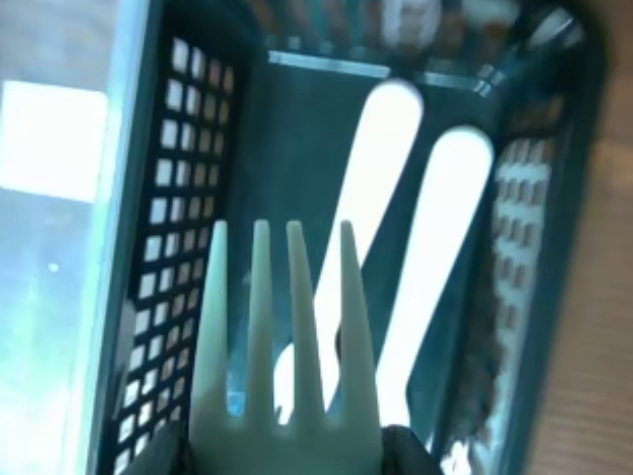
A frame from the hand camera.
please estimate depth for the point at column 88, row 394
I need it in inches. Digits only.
7.6
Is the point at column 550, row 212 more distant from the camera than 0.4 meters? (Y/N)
N
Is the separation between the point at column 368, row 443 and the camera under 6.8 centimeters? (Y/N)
N
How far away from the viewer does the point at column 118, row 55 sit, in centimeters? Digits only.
27.0
